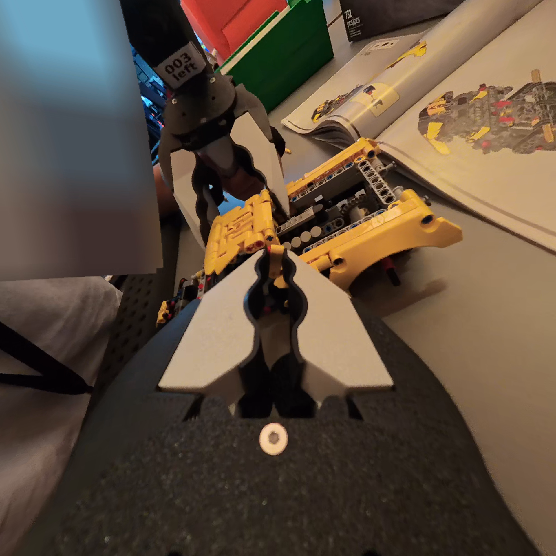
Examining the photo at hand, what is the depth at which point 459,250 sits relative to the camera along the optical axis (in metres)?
0.144

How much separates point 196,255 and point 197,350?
11.19 inches

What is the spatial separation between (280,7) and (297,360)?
1.190 metres

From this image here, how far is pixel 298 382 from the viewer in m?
0.079

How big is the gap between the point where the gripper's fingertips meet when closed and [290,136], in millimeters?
314

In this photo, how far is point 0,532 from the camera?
165 mm

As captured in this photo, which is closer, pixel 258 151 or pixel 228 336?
pixel 228 336

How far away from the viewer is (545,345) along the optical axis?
0.103 m

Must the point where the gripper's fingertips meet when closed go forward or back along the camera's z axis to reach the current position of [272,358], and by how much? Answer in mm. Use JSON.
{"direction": "forward", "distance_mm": 24}

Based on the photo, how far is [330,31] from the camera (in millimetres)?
568

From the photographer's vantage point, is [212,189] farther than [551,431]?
Yes

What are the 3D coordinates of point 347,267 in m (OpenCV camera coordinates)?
(0.040, -0.006, 0.133)

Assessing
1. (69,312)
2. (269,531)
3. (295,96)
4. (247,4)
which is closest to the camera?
(269,531)

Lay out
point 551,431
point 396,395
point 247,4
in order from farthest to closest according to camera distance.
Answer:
point 247,4 → point 551,431 → point 396,395

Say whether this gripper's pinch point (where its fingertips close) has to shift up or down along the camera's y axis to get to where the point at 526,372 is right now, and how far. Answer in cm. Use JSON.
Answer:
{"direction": "down", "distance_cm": 5.6}

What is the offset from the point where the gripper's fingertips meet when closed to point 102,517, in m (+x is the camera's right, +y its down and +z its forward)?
(-0.029, 0.056, -0.113)

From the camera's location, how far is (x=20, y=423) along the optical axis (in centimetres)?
20.9

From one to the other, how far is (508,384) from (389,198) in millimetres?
108

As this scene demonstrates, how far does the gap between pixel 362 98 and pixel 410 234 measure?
0.626ft

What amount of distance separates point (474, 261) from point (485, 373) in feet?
0.208

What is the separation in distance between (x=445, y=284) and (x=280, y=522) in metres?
0.145

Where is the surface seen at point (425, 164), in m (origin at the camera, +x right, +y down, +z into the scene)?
(0.112, -0.086, 0.176)

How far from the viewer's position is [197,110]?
20.9 cm

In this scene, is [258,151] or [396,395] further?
[258,151]

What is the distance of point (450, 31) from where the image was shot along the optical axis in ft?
0.695

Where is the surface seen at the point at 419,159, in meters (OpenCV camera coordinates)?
(0.109, -0.091, 0.179)

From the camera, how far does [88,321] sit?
0.960 ft
